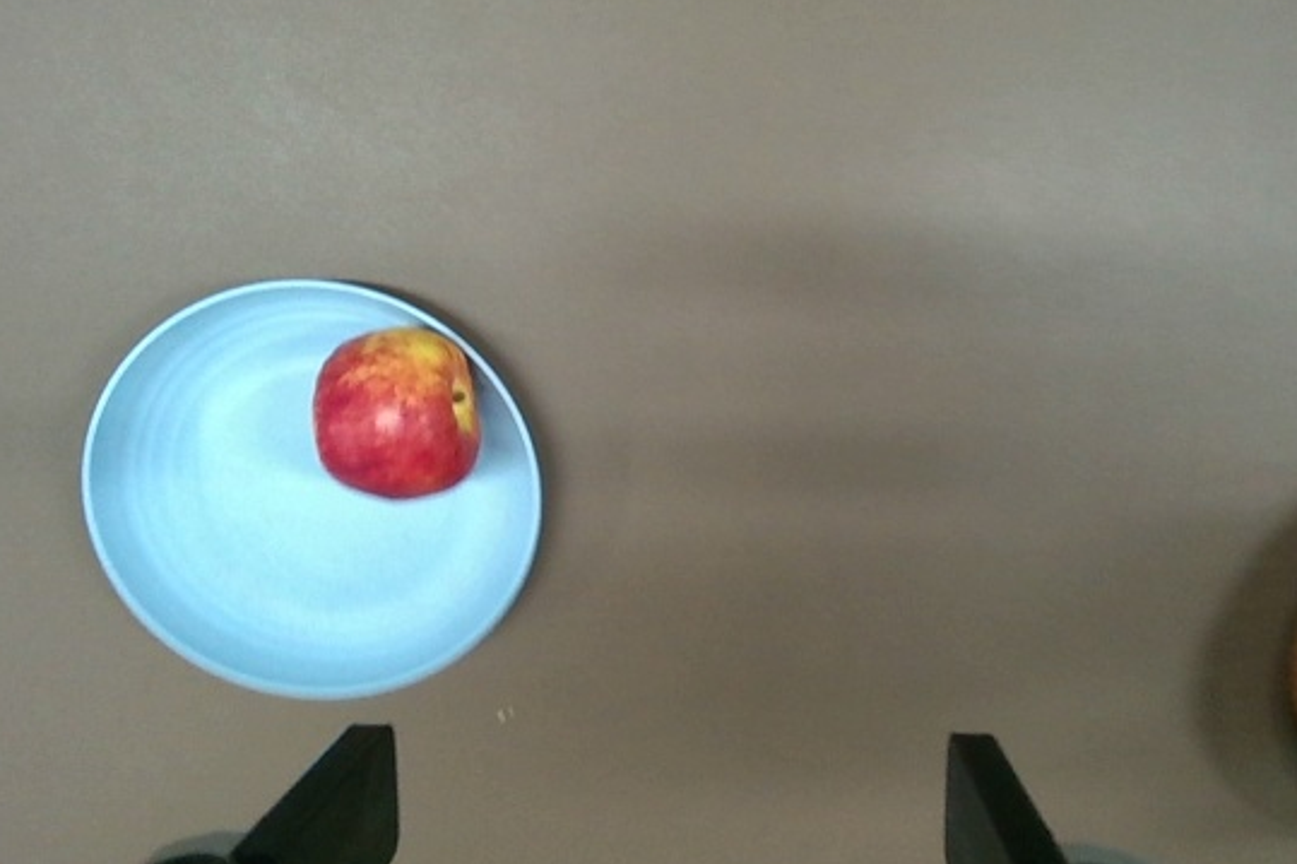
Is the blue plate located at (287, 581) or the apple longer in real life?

the blue plate

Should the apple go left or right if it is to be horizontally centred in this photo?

right

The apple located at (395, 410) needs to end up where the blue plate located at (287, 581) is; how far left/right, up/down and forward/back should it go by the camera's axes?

left 8.2 cm / down 8.1 cm / forward 8.1 cm

